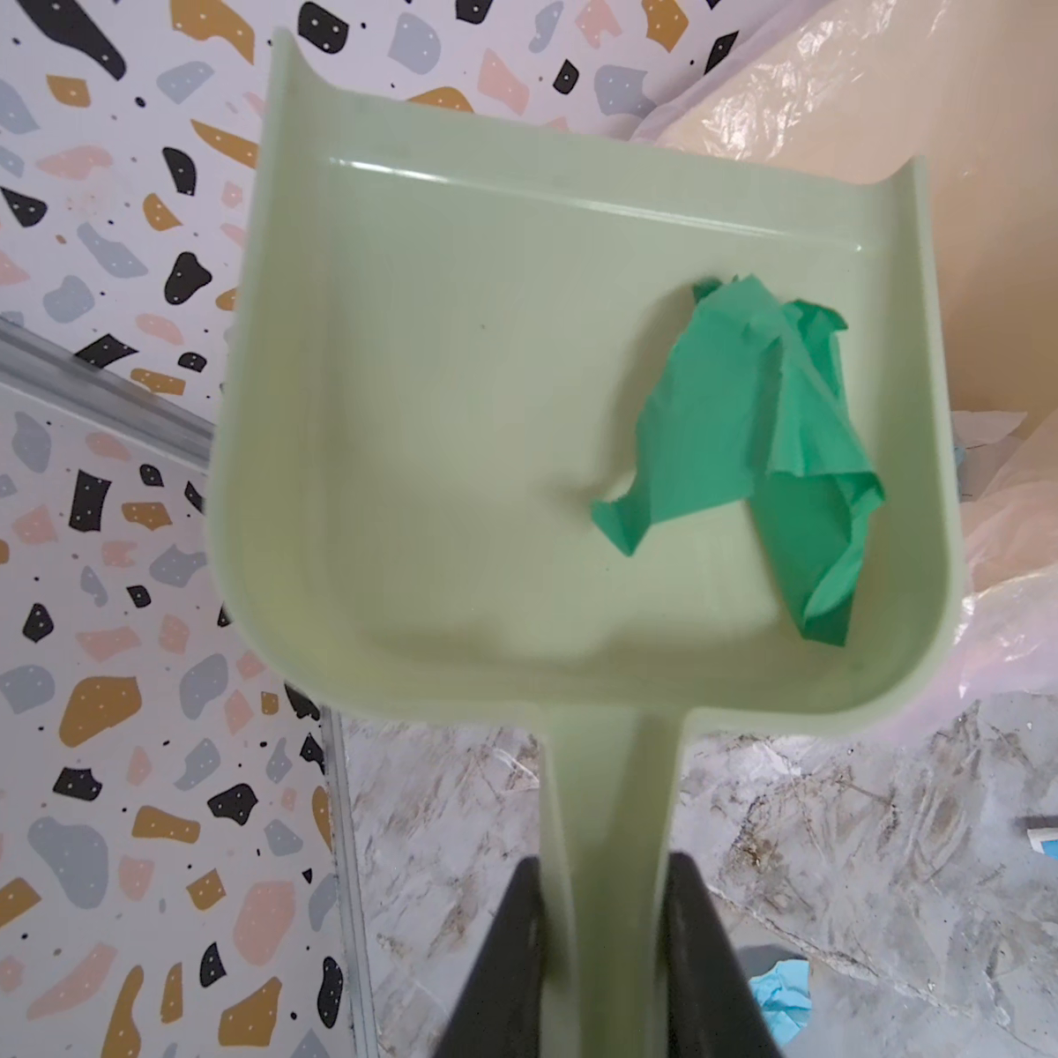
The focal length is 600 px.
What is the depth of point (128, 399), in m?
0.52
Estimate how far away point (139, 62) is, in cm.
34.8
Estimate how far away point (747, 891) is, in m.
0.40
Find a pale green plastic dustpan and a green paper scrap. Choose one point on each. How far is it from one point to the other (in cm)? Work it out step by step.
Pale green plastic dustpan: pixel (477, 262), depth ≈ 12.4 cm
Green paper scrap: pixel (735, 354), depth ≈ 12.3 cm
Gap in the image plane ≈ 5.7 cm
Depth gap = 12.4 − 12.3 = 0.1 cm
Total distance = √(gap in the image plane² + depth gap²) = √(5.7² + 0.1²) = 5.7 cm
